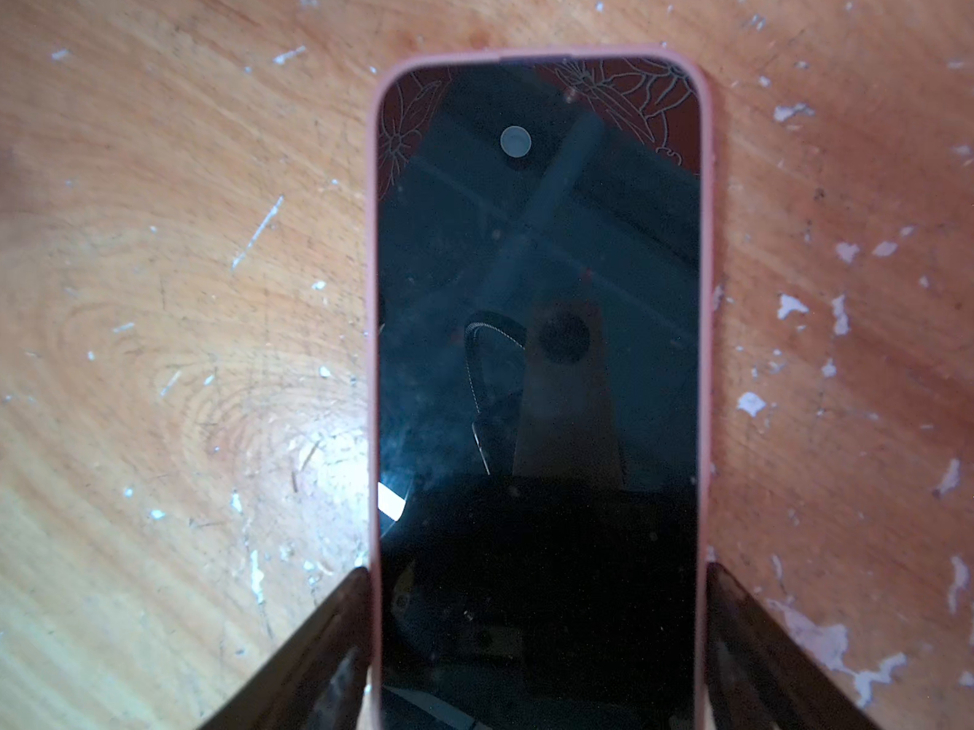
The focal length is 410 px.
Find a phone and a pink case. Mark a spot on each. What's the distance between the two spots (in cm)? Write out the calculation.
Phone: pixel (541, 206), depth ≈ 9.5 cm
Pink case: pixel (640, 50), depth ≈ 9.7 cm
Difference in the image plane ≈ 4.2 cm
Depth difference = 9.7 - 9.5 = 0.2 cm
Total distance = √(difference in the image plane² + depth difference²) = √(4.2² + 0.2²) = 4.2 cm
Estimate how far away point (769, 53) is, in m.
0.096
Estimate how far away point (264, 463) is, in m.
0.108
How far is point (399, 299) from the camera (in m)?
0.097
